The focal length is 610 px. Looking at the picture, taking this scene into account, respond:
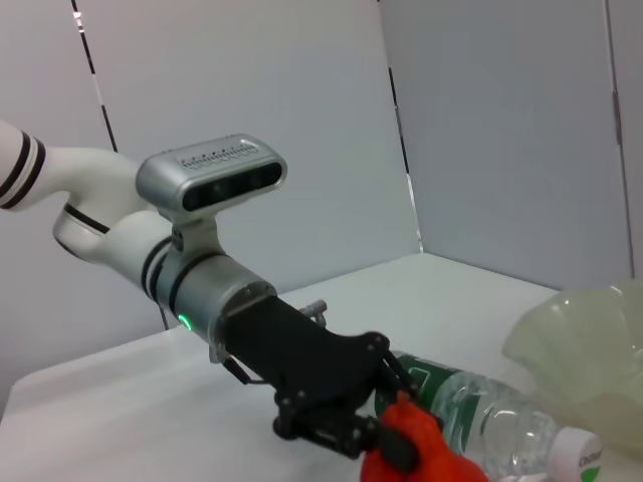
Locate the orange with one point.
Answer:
[428, 459]

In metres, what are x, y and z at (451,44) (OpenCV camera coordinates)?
(0.151, -0.243, 0.751)

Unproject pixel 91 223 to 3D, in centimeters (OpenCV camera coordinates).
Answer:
(-19.0, -1.5, 49.3)

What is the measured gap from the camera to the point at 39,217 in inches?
30.97

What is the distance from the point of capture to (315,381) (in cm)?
35.0

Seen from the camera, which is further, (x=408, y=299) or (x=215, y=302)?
(x=408, y=299)

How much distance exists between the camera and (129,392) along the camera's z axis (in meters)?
0.658

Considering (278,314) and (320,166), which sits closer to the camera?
(278,314)

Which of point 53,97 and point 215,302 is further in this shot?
point 53,97

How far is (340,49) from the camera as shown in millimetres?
876

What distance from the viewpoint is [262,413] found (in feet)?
1.799

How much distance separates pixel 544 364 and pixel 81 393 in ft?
1.620

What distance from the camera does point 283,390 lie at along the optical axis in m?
0.352

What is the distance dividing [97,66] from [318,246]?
15.15 inches

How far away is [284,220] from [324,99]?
0.183m

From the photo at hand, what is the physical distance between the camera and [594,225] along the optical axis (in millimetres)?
616

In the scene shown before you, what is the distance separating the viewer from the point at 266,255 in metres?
0.891

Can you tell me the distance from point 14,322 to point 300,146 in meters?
0.448
